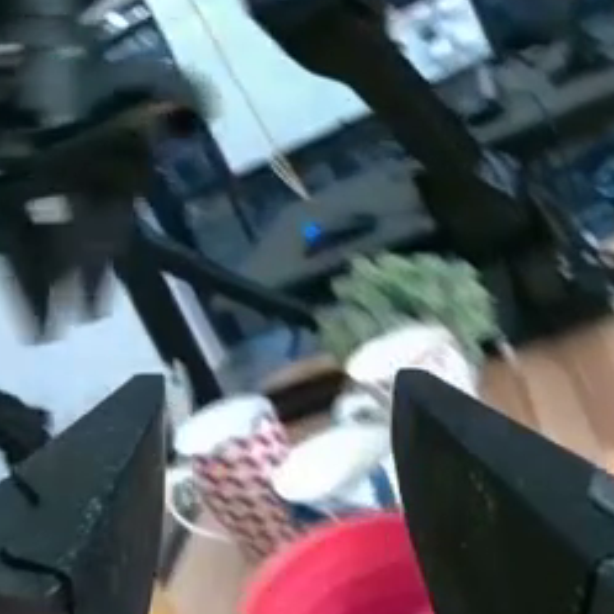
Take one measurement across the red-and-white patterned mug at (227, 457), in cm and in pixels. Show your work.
True size: about 11.5 cm
Endpoints: (222, 399), (235, 544)
Size in the image = sqrt((235 - 222)^2 + (544 - 399)^2) = 146 px
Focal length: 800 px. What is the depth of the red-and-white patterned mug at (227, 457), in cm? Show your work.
Distance = focal length * true size / size in the image = 800 * 11.5 / 146 = 63.0 cm
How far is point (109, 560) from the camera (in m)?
0.071
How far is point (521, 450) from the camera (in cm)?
8.0
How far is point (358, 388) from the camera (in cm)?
59.6
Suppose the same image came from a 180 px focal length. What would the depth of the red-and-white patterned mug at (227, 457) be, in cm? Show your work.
Distance = focal length * true size / size in the image = 180 * 11.5 / 146 = 14.2 cm
